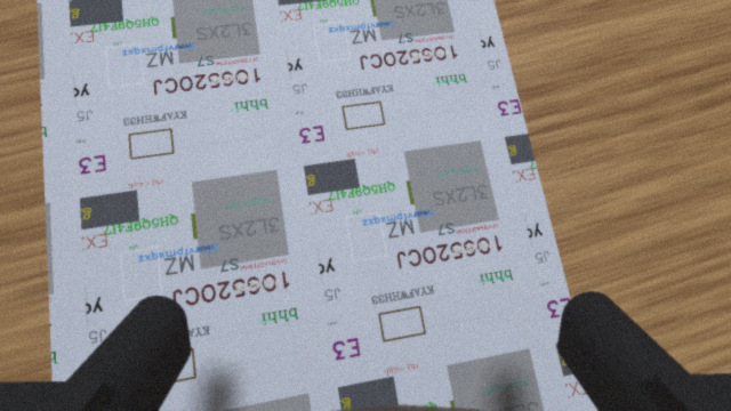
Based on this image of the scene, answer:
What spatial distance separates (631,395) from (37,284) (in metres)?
0.202

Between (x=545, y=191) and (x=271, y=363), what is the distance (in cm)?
13.9

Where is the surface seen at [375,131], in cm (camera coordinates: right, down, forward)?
(0.4, -3.3, 19.9)

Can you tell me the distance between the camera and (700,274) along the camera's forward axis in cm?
19.8

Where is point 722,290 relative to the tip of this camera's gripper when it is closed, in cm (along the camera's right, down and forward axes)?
(15.6, 0.5, 8.0)

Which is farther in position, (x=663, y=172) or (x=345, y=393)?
(x=663, y=172)

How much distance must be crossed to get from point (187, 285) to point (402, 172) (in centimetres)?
10.1

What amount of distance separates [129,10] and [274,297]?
14.6 centimetres

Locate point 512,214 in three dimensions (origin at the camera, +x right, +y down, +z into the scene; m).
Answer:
(0.065, 0.004, 0.196)

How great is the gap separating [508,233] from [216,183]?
0.421ft

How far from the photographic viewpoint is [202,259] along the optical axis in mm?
182

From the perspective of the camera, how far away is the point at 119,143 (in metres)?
0.189

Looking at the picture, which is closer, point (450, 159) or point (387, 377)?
point (387, 377)

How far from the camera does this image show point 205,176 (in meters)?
0.189

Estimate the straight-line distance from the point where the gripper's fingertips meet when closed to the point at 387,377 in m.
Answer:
0.071

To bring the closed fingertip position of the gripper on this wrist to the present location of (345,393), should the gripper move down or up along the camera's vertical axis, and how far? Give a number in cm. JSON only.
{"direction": "down", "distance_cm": 4.1}

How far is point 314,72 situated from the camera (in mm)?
202

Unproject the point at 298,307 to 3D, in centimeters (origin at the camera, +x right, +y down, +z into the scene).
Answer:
(-2.7, 4.2, 18.1)

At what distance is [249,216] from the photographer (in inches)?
7.35

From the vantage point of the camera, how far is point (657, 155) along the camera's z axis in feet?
0.682

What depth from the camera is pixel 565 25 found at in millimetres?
218

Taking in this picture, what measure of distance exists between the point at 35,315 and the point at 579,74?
10.15 inches

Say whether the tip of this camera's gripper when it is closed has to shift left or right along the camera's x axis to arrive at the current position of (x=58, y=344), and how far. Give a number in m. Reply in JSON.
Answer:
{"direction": "left", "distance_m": 0.121}

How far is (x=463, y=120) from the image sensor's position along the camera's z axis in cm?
20.3

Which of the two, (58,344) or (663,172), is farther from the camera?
(663,172)
